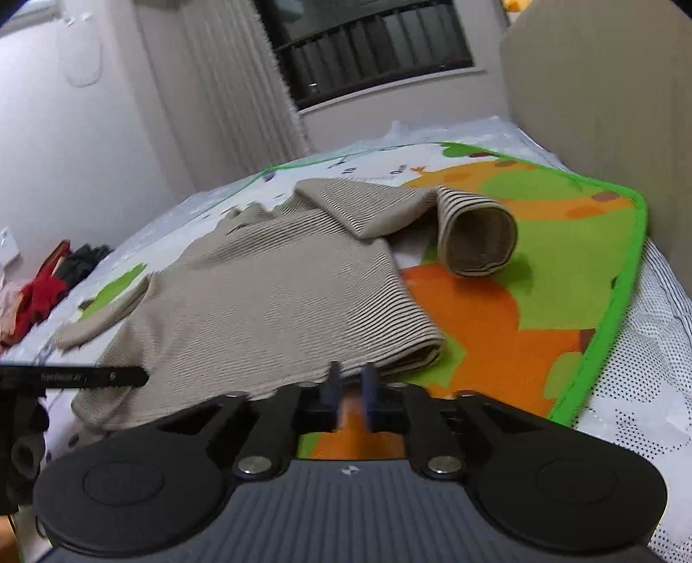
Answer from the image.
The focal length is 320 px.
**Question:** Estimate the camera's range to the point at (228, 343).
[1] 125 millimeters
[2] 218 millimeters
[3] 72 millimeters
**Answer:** 2

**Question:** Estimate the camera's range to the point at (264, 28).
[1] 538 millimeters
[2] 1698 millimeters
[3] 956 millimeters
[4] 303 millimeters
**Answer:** 2

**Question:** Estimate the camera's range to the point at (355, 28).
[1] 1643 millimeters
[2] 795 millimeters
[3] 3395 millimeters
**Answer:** 1

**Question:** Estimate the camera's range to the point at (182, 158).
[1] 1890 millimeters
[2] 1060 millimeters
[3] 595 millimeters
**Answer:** 1

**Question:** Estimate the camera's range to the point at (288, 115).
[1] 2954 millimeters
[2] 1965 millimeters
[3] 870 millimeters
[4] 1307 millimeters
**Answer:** 2

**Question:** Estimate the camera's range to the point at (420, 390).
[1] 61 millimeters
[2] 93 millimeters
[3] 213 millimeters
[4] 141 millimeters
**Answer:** 2

